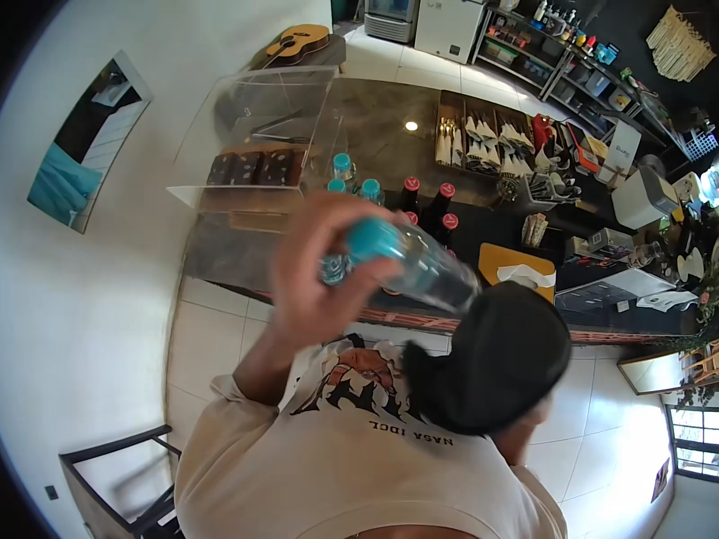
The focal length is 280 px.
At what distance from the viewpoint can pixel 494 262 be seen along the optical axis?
1.788 feet

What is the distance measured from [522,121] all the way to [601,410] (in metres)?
2.050

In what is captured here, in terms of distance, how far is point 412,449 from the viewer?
0.201 metres

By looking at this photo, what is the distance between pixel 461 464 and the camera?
18.8 cm

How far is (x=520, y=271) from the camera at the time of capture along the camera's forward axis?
0.495 m

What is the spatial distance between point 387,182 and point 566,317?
25.02 inches

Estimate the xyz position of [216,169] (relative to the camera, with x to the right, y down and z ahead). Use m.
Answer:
(-0.335, -0.228, 0.542)

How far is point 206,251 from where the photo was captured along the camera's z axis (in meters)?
0.657

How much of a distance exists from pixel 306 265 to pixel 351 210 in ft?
0.151

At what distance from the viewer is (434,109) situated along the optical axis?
783 mm

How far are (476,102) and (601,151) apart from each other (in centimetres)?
49.7

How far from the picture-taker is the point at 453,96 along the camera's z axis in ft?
2.645

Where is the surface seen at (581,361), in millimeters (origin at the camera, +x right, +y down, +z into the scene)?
(1535, 652, 1383)

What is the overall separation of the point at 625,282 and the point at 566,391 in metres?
1.275

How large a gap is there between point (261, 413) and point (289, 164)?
46.4 cm

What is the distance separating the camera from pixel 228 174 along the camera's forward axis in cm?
53.2

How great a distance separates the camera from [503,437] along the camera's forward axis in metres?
0.288

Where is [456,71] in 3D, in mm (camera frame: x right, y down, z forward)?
(861, -1908, 2009)
